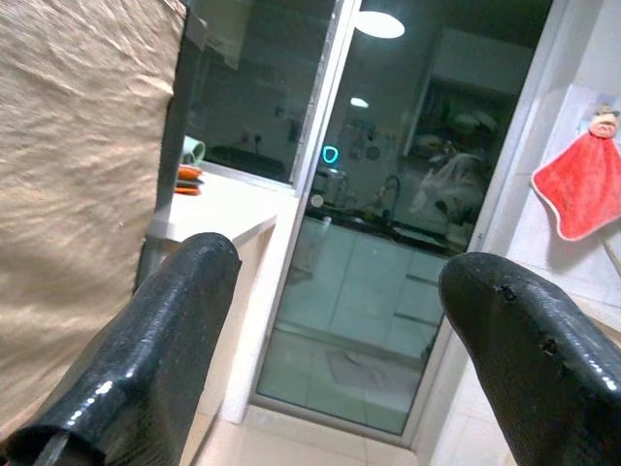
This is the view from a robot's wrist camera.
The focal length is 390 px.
- How far back from the spot at pixel 59,204 is the spot at pixel 319,112 along the optical axis? A rough figure will do.
- 75 cm
- Say the depth of the spot at pixel 528,111. A rough figure will do.
- 112 cm
- Determine whether the spot at pixel 103,270 is positioned farther from the camera than the spot at pixel 463,241.
- Nope
